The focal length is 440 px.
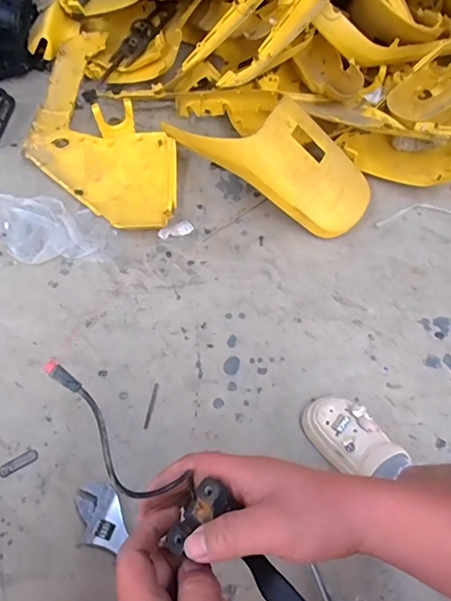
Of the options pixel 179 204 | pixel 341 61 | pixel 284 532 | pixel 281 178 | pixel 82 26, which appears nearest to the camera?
pixel 284 532

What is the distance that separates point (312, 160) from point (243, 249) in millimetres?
274

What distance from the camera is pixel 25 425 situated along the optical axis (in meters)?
0.858

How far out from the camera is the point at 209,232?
1126mm

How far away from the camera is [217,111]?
4.226ft

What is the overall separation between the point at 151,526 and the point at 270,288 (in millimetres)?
781

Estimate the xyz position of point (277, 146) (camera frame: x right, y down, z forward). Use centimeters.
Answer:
(12.4, -36.6, 104.2)

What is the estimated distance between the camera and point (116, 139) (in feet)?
4.098

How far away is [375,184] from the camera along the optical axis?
3.953 feet

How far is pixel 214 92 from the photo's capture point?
1.248 m

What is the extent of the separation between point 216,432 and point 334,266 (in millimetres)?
489

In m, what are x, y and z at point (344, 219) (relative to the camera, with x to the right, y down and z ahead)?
(0.300, -0.205, 1.097)

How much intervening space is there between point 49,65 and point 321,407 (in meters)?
1.410

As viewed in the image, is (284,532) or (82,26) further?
(82,26)

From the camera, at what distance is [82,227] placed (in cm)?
111.7

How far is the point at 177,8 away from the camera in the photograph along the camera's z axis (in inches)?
59.23

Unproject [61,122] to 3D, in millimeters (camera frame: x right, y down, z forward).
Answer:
(-491, -532, 1303)

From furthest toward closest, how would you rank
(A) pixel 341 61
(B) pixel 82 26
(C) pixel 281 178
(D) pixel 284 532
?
(B) pixel 82 26
(A) pixel 341 61
(C) pixel 281 178
(D) pixel 284 532

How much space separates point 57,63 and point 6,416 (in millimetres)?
1151

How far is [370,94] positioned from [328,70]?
0.175 metres

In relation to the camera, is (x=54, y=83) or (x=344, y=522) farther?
(x=54, y=83)

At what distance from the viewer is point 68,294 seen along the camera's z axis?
1013 mm
